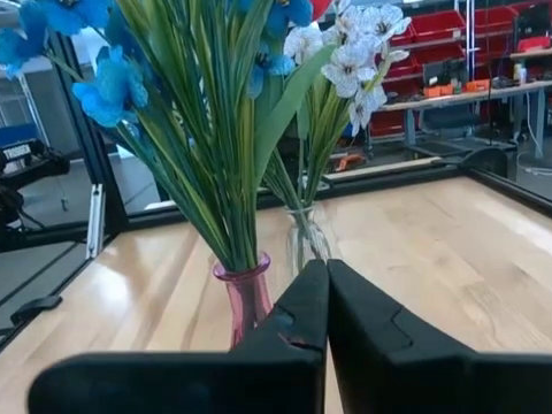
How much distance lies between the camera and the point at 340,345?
83 millimetres

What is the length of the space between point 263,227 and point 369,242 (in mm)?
204

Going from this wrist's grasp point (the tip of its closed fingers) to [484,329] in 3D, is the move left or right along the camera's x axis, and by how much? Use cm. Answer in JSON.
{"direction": "right", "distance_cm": 17.6}

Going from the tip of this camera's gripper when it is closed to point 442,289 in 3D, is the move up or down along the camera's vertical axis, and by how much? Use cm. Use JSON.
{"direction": "down", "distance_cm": 7.1}

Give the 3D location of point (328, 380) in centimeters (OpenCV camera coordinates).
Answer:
(4.4, 14.5, 30.8)

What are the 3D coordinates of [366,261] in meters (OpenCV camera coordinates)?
(0.120, 0.072, 0.485)

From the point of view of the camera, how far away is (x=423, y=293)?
0.40 metres

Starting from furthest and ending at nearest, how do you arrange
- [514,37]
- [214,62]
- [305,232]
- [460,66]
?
[514,37] → [460,66] → [305,232] → [214,62]

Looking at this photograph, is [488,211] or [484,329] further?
[488,211]

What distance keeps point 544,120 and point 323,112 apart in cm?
392.7

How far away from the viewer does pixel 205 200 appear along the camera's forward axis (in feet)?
0.64

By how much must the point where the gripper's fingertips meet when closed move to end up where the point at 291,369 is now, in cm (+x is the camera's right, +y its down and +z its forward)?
(-1.4, -0.4, -7.4)

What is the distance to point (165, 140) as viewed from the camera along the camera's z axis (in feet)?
0.59

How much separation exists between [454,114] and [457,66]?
47.1 cm

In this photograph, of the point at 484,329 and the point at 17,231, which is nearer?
the point at 484,329

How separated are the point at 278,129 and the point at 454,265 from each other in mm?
331

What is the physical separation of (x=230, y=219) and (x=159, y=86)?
0.243ft

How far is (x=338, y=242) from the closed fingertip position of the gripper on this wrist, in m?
0.46

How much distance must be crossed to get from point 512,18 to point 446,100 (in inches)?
70.19

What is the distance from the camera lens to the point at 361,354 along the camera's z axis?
69 millimetres

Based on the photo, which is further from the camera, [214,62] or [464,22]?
[464,22]

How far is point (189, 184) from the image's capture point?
0.626 feet

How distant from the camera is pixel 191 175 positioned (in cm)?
18.9

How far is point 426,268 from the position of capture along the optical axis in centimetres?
44.3

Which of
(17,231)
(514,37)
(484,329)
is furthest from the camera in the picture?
(514,37)

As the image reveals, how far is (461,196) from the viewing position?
640 millimetres

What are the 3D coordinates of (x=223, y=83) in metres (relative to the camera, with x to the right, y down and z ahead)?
(-0.024, -0.058, 0.176)
